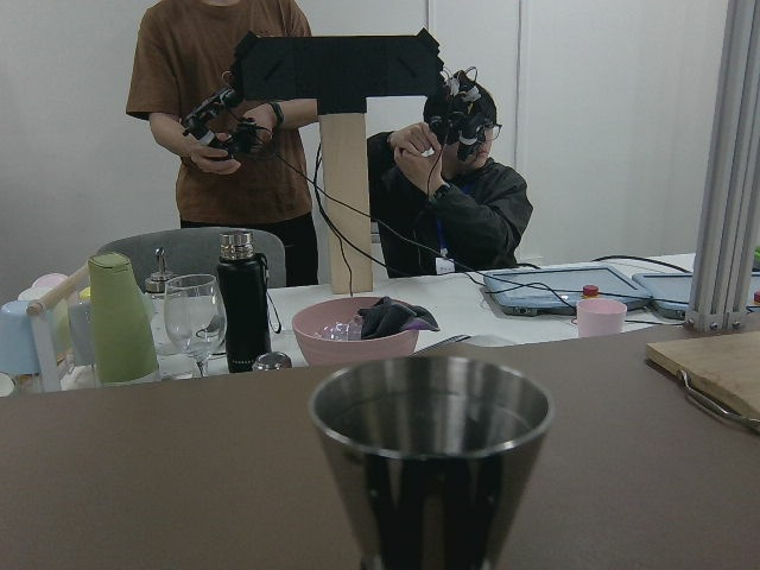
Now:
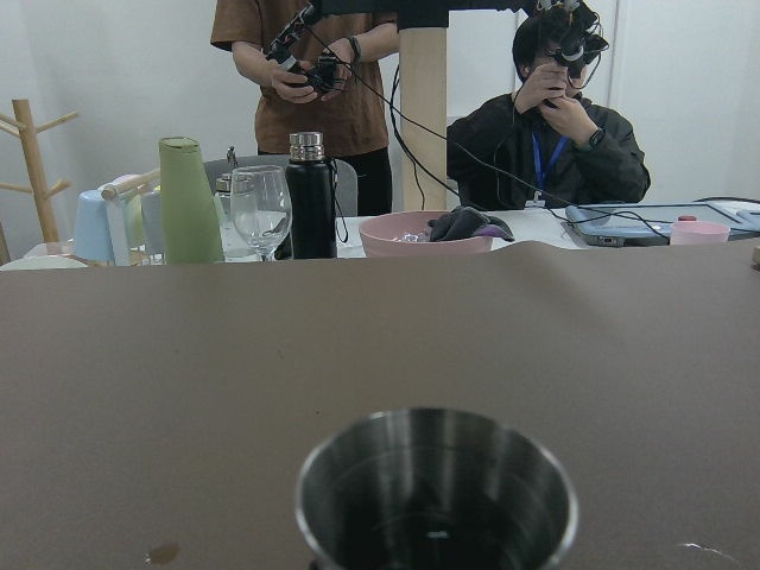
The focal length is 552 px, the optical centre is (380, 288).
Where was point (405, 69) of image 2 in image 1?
[327, 150]
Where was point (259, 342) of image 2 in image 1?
[208, 489]
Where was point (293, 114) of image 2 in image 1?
[216, 184]
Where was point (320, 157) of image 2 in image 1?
[250, 255]
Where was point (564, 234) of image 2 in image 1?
[483, 302]
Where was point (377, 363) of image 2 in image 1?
[324, 509]
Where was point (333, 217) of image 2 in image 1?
[265, 311]
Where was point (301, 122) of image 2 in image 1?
[224, 192]
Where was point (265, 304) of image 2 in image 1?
[209, 437]
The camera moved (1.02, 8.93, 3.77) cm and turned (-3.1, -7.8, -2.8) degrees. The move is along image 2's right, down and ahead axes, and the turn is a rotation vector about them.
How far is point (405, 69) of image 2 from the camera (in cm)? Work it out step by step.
Same point in image 1: (327, 150)
Lens distortion: small
Without the rotation = (327, 150) rotated by (3.1, 7.8, 2.8) degrees = (410, 118)
Disparity in y = 118 − 69 = 49 px
Pixels from centre = 118 − 288 = -170 px
Depth = (focal length × move down − pixels from centre × move ahead) ÷ disparity = (552 × 8.93 − (-170) × 3.77) ÷ 49 = (4929.36 − (-640.9)) ÷ 49 = 5570.26 ÷ 49 = 113.7 cm
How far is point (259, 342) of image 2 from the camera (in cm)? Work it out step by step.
Same point in image 1: (208, 489)
Lens distortion: small
Without the rotation = (208, 489) rotated by (3.1, 7.8, 2.8) degrees = (281, 443)
Disparity in y = 443 − 342 = 101 px
Pixels from centre = 443 − 288 = 155 px
Depth = (focal length × move down − pixels from centre × move ahead) ÷ disparity = (552 × 8.93 − 155 × 3.77) ÷ 101 = (4929.36 − 584.35) ÷ 101 = 4345.01 ÷ 101 = 43.0 cm
